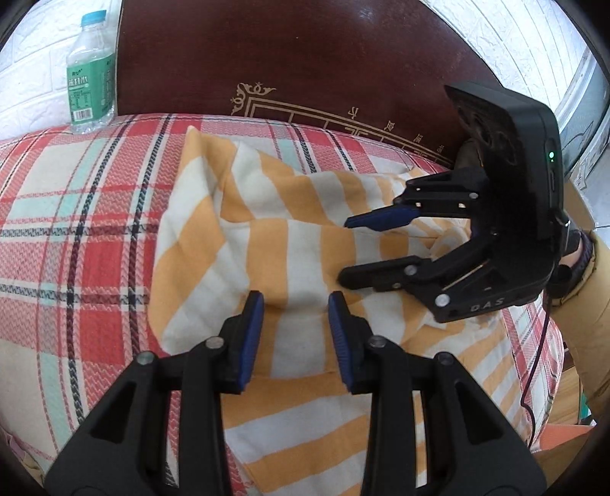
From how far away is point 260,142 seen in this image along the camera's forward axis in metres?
0.219

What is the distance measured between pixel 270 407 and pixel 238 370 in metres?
0.055

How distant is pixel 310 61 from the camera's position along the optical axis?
0.207m

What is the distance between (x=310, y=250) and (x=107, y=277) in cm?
12.8

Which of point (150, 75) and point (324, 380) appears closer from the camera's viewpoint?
point (324, 380)

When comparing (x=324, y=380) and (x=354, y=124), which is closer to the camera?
(x=324, y=380)

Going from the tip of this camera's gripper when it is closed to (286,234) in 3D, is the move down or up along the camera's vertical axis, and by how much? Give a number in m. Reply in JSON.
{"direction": "up", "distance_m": 0.039}

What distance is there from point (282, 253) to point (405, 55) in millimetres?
302

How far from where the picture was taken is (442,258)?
0.107m

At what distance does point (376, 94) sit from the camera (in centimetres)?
26.1

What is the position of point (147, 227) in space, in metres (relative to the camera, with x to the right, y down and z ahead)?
(-0.097, -0.010, 0.133)

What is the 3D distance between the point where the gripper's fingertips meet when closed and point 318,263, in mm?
28

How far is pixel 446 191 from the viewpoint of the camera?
0.491 feet

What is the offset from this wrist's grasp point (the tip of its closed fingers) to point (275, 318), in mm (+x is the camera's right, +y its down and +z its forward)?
(-10, 7, -6)

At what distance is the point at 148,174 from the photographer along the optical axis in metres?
0.156

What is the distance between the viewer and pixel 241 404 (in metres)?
0.098

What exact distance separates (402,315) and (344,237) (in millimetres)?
62

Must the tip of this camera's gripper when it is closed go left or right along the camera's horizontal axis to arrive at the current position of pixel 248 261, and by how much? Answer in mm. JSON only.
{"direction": "left", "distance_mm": 26}

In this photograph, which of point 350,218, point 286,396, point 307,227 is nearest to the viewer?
point 286,396

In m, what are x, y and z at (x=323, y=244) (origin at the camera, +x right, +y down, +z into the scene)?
(0.017, 0.001, 0.146)

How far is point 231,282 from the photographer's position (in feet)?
0.383

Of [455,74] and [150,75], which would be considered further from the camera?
[455,74]

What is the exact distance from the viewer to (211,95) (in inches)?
8.66

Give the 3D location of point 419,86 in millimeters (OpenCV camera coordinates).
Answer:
(183, -228, 254)

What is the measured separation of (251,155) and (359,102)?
0.674 ft

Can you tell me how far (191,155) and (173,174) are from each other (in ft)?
0.128

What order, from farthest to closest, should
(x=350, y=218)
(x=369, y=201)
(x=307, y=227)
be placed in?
1. (x=369, y=201)
2. (x=350, y=218)
3. (x=307, y=227)
